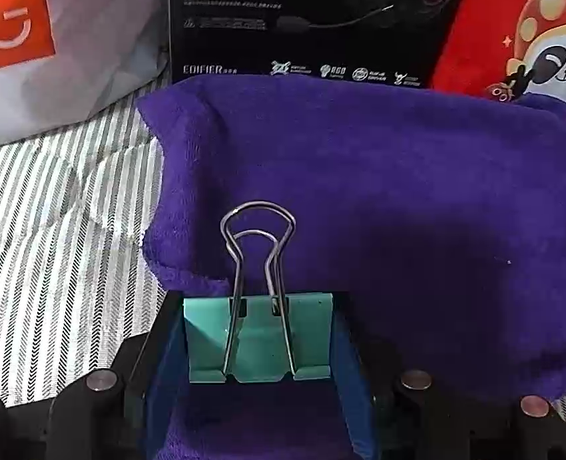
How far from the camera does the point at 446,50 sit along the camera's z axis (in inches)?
10.97

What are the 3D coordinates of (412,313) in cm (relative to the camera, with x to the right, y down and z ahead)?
(6.8, 4.4, 20.4)

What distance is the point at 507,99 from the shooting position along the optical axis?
0.30 meters

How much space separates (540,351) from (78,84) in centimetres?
32.0

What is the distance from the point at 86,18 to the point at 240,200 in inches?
5.27

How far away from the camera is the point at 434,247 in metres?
0.23

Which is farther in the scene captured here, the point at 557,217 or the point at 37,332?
the point at 557,217

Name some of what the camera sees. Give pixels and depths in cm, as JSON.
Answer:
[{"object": "purple fleece towel", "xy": [397, 215], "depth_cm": 23.9}, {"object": "striped bed", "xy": [10, 242], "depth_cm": 19.7}]

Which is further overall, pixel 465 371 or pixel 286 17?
pixel 286 17

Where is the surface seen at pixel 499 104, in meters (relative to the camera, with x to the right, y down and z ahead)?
(0.169, -0.093, 0.274)

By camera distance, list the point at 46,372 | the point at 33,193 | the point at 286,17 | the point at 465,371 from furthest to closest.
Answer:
the point at 286,17, the point at 33,193, the point at 465,371, the point at 46,372

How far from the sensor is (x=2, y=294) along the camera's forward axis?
0.18 m

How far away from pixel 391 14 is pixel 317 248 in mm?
175

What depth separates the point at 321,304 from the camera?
0.363 ft

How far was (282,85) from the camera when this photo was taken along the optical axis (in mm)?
244

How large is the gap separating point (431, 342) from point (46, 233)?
217 mm

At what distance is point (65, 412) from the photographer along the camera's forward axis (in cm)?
6.3

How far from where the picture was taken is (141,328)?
0.605 feet
